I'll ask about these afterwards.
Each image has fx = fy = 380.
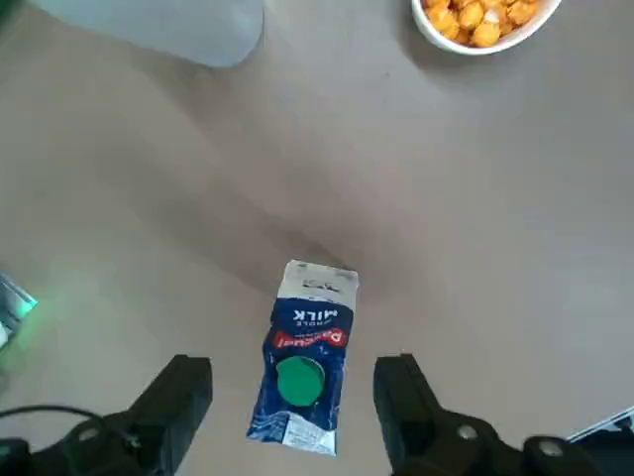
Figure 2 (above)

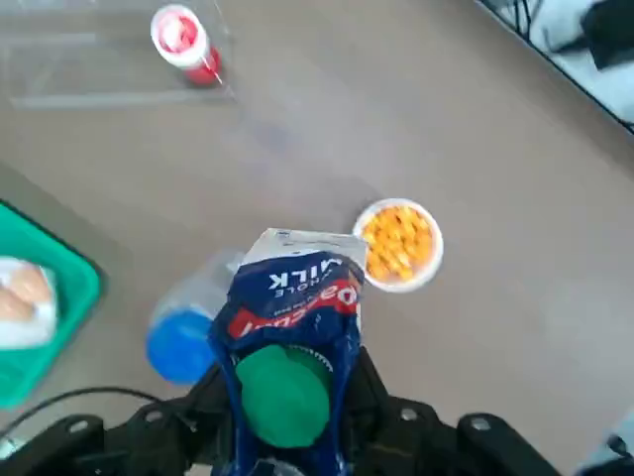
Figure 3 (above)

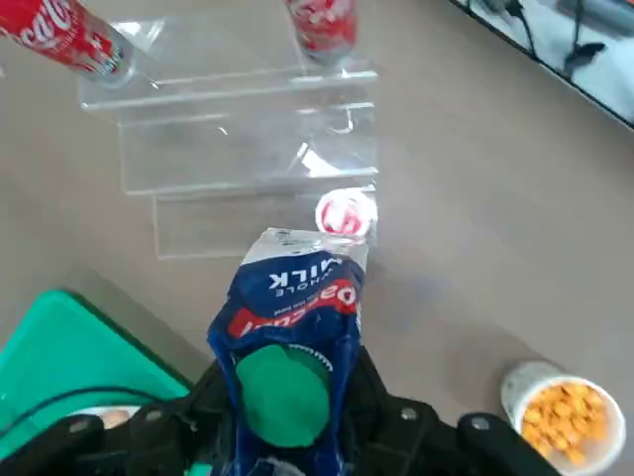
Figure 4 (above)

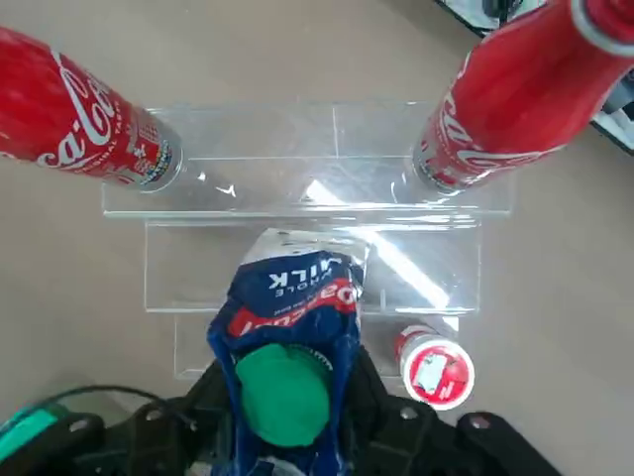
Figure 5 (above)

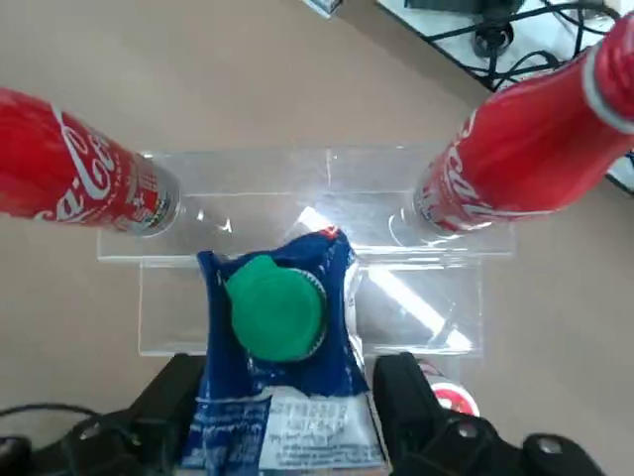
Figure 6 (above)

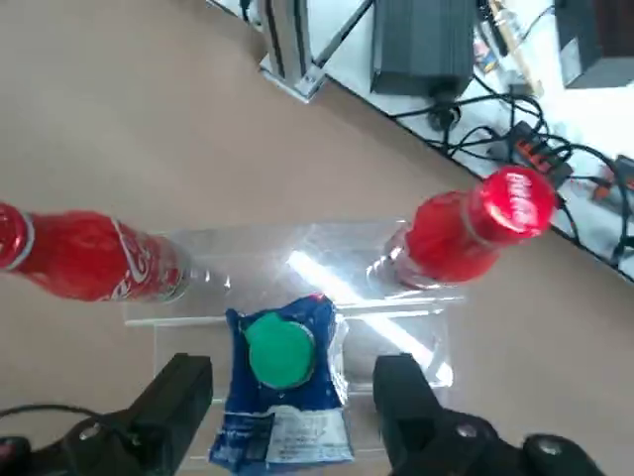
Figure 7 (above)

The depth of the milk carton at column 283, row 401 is 17.8 centimetres.
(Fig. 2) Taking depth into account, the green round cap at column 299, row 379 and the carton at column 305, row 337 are 3.5 centimetres apart.
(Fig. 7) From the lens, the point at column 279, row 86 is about 50.8 centimetres away.
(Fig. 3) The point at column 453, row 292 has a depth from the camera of 57.8 centimetres.
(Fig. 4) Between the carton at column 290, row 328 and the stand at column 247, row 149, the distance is 43.4 centimetres.
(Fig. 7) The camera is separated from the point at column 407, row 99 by 50.3 centimetres.
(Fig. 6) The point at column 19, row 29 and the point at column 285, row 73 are 31.3 centimetres apart.
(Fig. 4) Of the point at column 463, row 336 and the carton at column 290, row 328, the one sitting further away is the point at column 463, row 336.
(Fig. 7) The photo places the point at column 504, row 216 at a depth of 13.7 centimetres.
